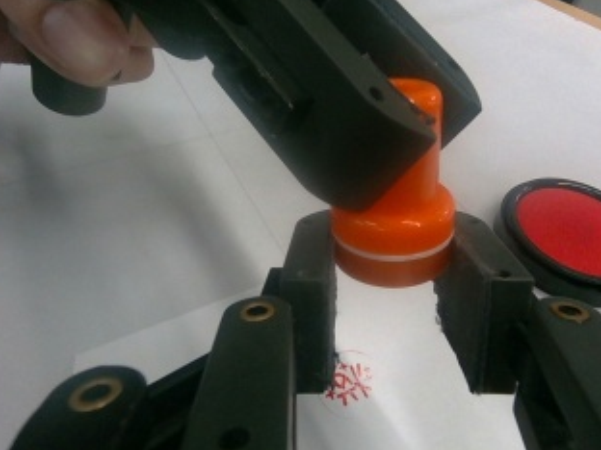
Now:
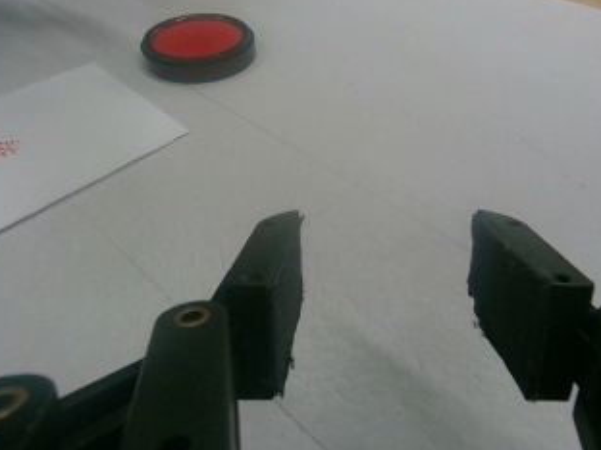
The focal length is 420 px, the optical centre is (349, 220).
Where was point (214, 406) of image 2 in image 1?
on the gripper
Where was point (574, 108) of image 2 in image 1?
out of view
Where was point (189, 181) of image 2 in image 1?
out of view
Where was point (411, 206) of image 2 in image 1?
out of view
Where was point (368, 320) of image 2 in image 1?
out of view
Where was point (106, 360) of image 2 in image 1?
out of view
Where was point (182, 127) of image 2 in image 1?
hidden
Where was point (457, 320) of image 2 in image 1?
out of view
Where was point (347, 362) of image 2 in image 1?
out of view
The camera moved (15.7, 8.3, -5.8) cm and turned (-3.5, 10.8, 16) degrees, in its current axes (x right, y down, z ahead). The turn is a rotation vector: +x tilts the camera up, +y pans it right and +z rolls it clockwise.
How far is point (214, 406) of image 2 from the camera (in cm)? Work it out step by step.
Match in image 1: it moves with the camera, so can't triangulate
Depth ≈ 5.0 cm
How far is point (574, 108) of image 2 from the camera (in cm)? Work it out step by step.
Match in image 1: out of view, so can't triangulate
Depth ≈ 24.1 cm
